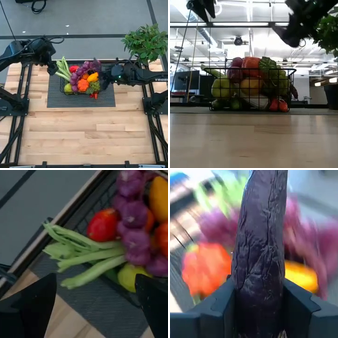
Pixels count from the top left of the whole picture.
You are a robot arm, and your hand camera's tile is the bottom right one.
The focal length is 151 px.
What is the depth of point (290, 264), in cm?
22.4
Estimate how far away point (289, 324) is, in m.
0.08
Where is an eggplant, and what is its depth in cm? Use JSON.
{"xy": [261, 244], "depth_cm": 7.7}
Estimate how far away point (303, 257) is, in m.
0.22
